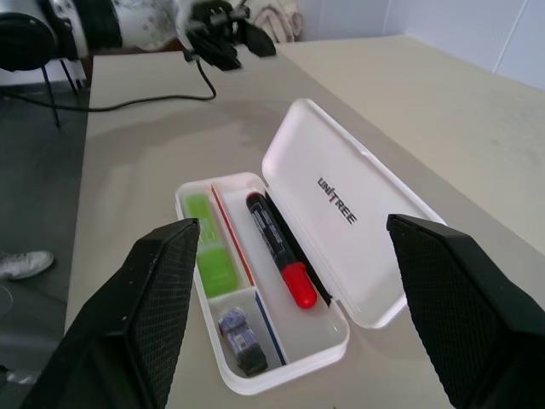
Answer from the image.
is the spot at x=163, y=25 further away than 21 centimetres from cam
Yes.
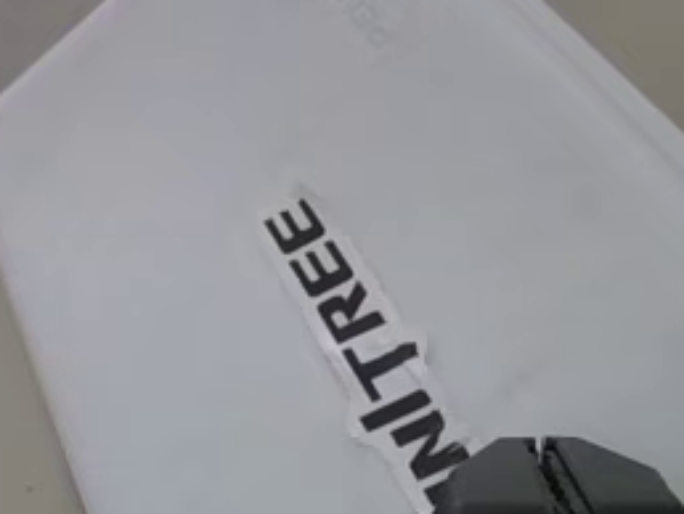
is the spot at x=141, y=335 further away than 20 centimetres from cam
No.
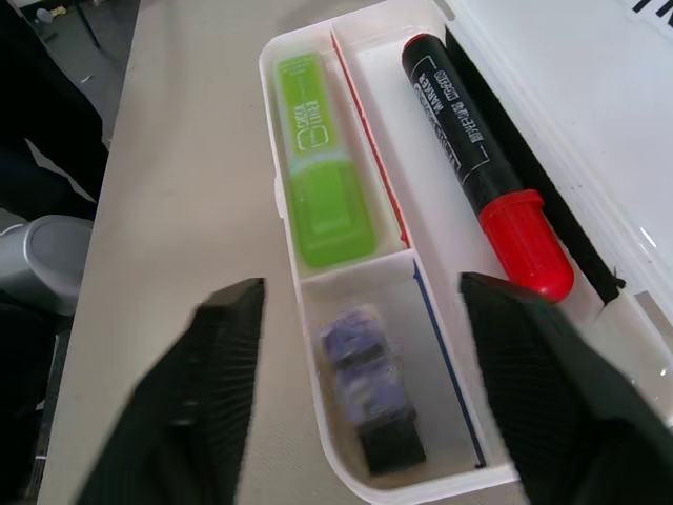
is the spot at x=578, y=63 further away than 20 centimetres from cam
No.
